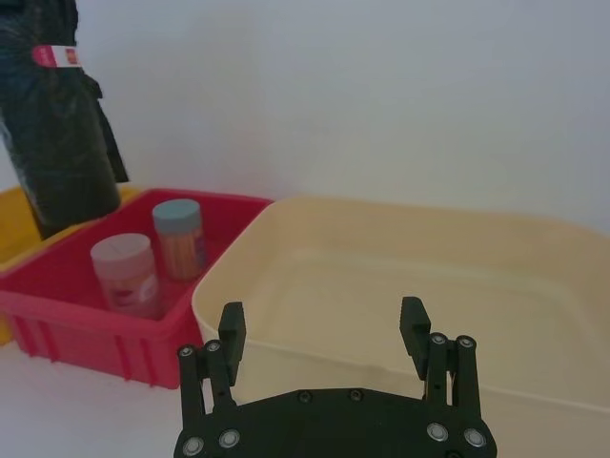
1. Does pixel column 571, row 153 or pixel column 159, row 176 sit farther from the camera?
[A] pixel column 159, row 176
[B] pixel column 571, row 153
A
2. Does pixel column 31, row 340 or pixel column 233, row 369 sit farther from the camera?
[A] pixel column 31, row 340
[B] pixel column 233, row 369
A
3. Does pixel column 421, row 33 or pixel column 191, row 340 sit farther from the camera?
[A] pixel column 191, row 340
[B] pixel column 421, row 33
B
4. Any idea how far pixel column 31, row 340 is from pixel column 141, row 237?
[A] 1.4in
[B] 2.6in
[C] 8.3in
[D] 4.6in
D
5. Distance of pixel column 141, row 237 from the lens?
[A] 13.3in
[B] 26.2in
A
